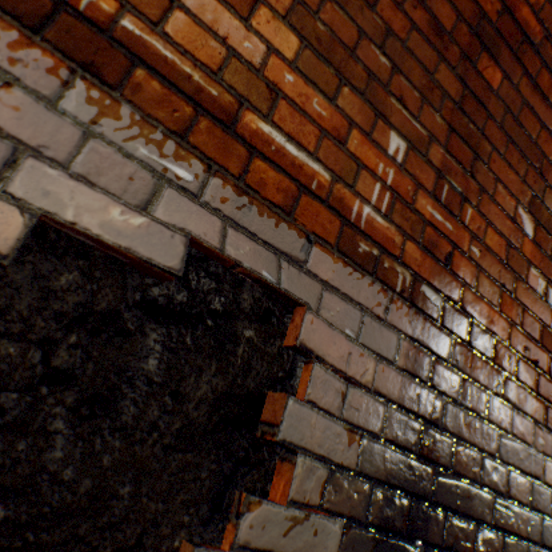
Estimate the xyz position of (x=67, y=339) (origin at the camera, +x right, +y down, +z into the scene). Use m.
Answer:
(-0.34, 0.10, 0.70)

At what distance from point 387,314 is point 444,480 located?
0.49 m

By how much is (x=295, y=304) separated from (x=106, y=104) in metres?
0.57

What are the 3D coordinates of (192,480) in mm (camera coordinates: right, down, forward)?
(-151, 360, 816)

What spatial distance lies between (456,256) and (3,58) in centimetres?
134

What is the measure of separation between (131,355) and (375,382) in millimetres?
650

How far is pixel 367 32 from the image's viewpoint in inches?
47.4

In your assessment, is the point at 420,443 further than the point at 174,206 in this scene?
Yes

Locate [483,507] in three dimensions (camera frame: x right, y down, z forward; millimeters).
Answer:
(607, 667, 1387)

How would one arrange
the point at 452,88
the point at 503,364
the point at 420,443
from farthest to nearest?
the point at 503,364 → the point at 452,88 → the point at 420,443

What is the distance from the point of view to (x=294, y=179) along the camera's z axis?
1.03 m

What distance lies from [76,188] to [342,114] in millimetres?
749

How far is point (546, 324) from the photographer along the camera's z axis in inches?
69.9

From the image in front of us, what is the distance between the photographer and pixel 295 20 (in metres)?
1.05

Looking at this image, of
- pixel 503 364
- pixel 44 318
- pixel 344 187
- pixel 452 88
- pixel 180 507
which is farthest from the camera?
pixel 503 364

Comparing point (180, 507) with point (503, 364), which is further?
point (503, 364)

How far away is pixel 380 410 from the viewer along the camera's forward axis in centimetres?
115

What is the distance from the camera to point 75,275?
27.8 inches

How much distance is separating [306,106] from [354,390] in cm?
72

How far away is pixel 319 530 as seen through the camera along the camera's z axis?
0.96 m

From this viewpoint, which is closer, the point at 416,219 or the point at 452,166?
the point at 416,219

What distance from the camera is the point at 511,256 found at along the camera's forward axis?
1648 mm

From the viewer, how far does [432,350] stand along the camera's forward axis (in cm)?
131
